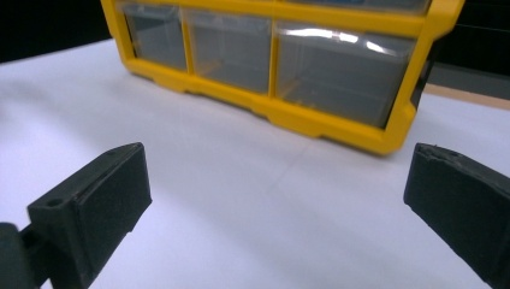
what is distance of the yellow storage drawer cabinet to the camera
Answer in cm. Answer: Around 22.7cm.
